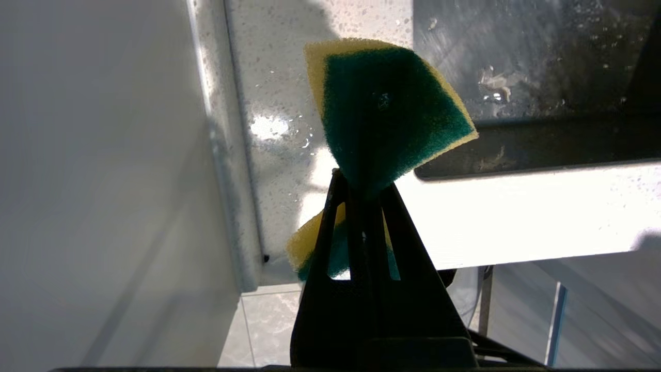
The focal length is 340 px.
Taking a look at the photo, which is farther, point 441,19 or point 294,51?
point 441,19

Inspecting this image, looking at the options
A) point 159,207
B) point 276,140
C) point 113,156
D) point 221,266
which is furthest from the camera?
point 276,140

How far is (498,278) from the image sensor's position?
1.196 m

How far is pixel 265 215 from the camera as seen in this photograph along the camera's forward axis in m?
0.339

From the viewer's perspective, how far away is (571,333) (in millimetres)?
852

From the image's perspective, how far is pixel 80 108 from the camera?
0.418ft

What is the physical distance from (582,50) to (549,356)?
0.844 meters

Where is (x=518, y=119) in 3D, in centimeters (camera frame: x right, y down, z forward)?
(30.6, -11.4, 53.7)

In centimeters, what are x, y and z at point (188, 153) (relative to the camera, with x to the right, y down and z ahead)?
(-9.4, -2.5, 22.4)

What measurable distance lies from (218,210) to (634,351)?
2.898 ft

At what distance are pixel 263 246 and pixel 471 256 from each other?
0.223 meters

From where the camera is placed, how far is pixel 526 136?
468mm

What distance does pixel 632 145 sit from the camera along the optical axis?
389 mm

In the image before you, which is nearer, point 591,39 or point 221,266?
point 221,266

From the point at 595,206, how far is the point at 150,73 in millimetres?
422

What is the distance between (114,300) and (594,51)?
684 millimetres

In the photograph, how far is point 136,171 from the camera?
161 mm

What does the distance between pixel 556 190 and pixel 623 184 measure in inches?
2.82

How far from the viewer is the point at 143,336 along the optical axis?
0.157 m

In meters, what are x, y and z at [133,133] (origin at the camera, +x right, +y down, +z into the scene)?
(-0.094, -0.027, 0.161)

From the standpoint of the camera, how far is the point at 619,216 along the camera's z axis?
0.355m

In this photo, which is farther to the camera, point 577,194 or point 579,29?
point 579,29

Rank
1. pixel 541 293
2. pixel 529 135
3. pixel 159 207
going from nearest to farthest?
1. pixel 159 207
2. pixel 529 135
3. pixel 541 293
